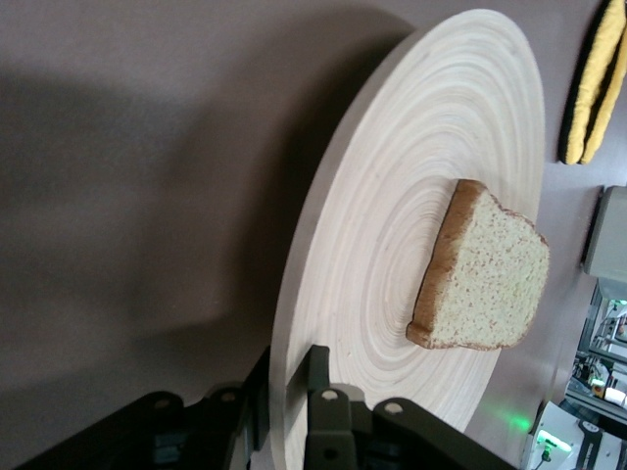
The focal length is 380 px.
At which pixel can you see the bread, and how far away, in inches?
<484, 269>, 11.2 inches

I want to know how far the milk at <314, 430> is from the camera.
No milk visible

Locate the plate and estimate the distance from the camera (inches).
<392, 245>, 8.7 inches

